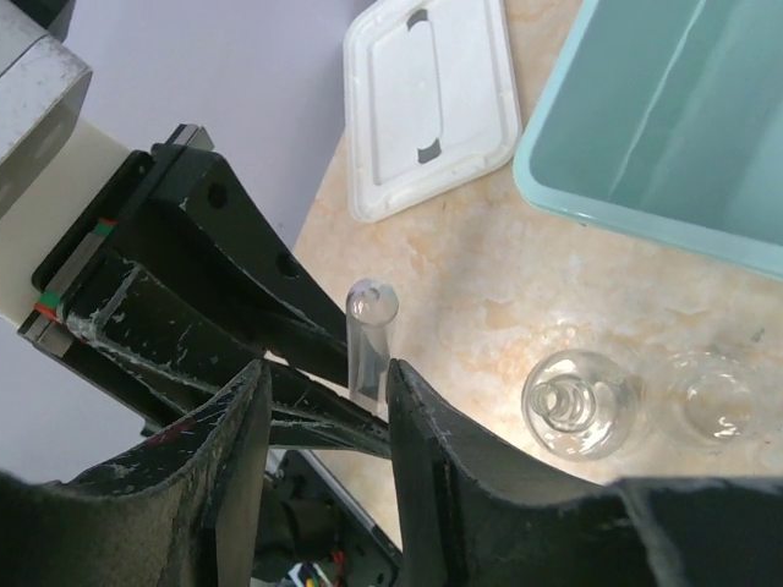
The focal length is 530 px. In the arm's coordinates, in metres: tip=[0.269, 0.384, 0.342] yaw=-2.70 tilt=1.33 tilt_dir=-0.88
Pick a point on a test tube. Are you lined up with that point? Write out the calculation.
Test tube: pixel (367, 378)
Going straight down, the gripper lands at: (373, 379)
Gap right in the picture ~ -0.004 m
Gap up in the picture ~ 0.001 m
Picture right, in the arm's axes = (cos(yaw), sin(yaw)) = (cos(-2.70), sin(-2.70)) = (-0.904, -0.427)
Picture up, in the arm's axes = (-sin(yaw), cos(yaw)) = (0.427, -0.904)
Move = gap right * picture right + gap up * picture up = -0.004 * (-0.904, -0.427) + 0.001 * (0.427, -0.904) = (0.004, 0.001) m
Goal = tip + move = (0.269, 0.384) + (0.004, 0.001) = (0.273, 0.385) m
Length of the move = sqrt(0.004**2 + 0.001**2) = 0.004 m
Lined up (within 0.02 m)? 0.004 < 0.02, so yes
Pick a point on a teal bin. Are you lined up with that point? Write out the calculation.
Teal bin: pixel (691, 147)
Going straight down, the gripper lands at: (373, 379)
Gap right in the picture ~ 0.062 m
Gap up in the picture ~ 0.205 m
Picture right, in the arm's axes = (cos(yaw), sin(yaw)) = (cos(-2.70), sin(-2.70)) = (-0.904, -0.427)
Picture up, in the arm's axes = (-sin(yaw), cos(yaw)) = (0.427, -0.904)
Move = gap right * picture right + gap up * picture up = 0.062 * (-0.904, -0.427) + 0.205 * (0.427, -0.904) = (0.031, -0.212) m
Goal = tip + move = (0.269, 0.384) + (0.031, -0.212) = (0.300, 0.172) m
Length of the move = sqrt(0.031**2 + (-0.212)**2) = 0.214 m
Lined up (within 0.02 m)? 0.214 >= 0.02, so no
